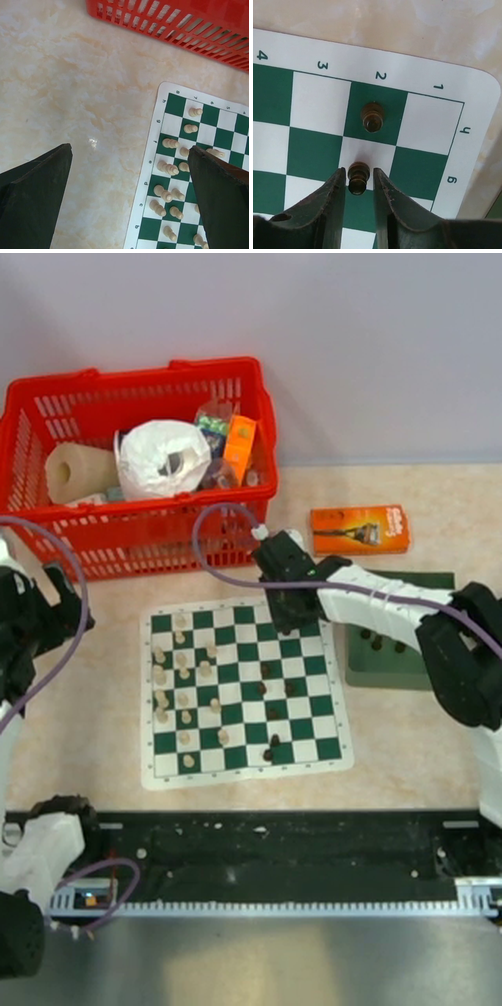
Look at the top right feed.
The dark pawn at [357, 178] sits 0.4 cm from the gripper's fingertips.
